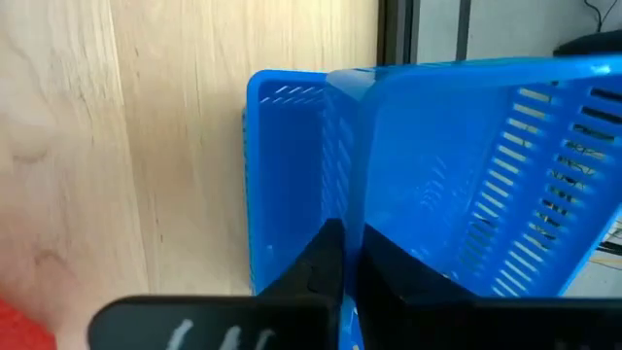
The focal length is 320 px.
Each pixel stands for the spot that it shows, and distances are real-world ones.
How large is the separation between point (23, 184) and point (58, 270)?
45 millimetres

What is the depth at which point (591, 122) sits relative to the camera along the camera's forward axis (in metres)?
0.129

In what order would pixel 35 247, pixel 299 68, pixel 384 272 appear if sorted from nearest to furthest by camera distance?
1. pixel 384 272
2. pixel 35 247
3. pixel 299 68

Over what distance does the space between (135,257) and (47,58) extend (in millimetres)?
102

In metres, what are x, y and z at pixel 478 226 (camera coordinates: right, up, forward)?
(0.092, -0.027, 0.175)

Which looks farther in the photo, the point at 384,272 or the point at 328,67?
the point at 328,67

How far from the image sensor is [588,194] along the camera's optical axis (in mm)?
132

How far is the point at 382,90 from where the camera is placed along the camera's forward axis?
0.217ft

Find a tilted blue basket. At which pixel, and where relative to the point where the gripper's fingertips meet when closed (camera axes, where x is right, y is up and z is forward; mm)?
[486, 185], offset (82, 14, 59)

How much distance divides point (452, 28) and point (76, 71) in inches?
9.10

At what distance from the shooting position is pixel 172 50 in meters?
0.157

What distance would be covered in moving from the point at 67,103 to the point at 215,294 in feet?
0.426

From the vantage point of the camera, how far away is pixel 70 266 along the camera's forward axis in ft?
0.508

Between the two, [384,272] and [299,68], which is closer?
[384,272]

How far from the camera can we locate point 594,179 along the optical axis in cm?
13.0

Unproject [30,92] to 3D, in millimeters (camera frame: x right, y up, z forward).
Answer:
(-122, 37, 135)

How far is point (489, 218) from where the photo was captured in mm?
169

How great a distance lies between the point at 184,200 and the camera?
0.571 ft
